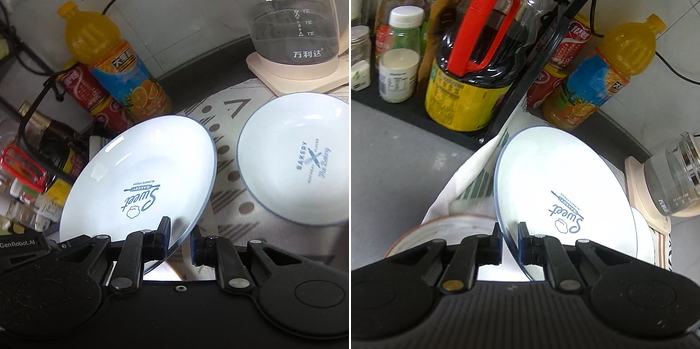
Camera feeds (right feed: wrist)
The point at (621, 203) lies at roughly 22.7 cm from the camera.
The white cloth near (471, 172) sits 21.2 cm from the camera.
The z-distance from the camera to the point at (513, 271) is 19.5 cm.
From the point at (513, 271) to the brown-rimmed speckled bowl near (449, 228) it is 8.1 cm.
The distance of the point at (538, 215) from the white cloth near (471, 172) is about 8.6 cm.
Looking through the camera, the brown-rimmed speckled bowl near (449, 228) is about 17.7 cm away.
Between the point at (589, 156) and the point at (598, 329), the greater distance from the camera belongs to the point at (589, 156).
